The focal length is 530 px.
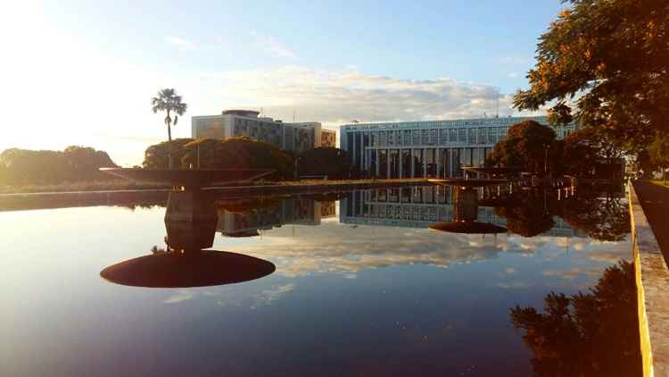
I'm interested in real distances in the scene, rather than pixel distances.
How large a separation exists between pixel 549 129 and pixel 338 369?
2664 inches

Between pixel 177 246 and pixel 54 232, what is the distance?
5.23 metres

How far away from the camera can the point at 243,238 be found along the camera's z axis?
42.6ft

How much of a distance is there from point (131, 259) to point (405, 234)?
292 inches

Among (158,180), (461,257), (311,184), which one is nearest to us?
(461,257)

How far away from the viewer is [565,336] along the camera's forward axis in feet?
17.7

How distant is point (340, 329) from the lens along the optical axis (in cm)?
562

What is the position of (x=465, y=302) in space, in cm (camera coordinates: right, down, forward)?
(166, 144, 679)

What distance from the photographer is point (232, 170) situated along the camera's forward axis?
517 inches

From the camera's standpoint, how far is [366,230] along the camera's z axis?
51.1 feet

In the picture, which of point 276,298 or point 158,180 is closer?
point 276,298

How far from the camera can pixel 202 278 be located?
26.6 feet

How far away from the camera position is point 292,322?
584 cm

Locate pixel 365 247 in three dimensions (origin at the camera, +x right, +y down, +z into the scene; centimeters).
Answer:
(70, 132, 1212)

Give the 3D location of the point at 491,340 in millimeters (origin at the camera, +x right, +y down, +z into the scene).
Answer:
(1549, 1496, 5258)

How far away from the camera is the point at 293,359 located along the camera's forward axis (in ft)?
15.5

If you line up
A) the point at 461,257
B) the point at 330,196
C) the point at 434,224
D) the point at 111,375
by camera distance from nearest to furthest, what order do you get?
the point at 111,375, the point at 461,257, the point at 434,224, the point at 330,196

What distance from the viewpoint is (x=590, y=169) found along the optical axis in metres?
73.6

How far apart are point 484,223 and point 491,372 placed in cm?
1289

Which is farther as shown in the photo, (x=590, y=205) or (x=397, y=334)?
(x=590, y=205)

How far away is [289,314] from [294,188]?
1369 inches

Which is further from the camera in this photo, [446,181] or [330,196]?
[330,196]

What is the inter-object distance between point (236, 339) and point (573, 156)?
236ft
